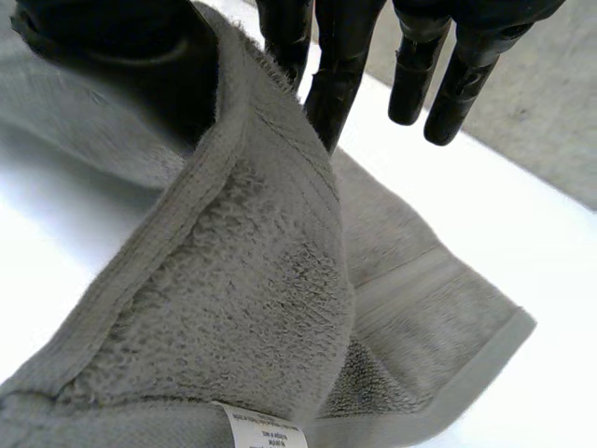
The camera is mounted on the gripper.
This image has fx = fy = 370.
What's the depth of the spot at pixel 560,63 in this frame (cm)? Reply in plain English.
In camera coordinates, the spot at pixel 560,63 has a depth of 55.4 centimetres.

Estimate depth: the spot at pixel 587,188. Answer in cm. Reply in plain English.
The camera sees the spot at pixel 587,188 at a depth of 57.9 centimetres.

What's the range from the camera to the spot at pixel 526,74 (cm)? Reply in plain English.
The camera sees the spot at pixel 526,74 at a depth of 58.6 centimetres.

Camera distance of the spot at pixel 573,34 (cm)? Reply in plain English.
The spot at pixel 573,34 sits 53.4 centimetres from the camera.

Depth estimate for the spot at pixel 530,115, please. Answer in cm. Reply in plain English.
The z-distance from the camera to the spot at pixel 530,115 is 60.0 centimetres.

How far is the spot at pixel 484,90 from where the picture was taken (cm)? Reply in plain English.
The distance from the camera to the spot at pixel 484,90 is 63.3 centimetres.

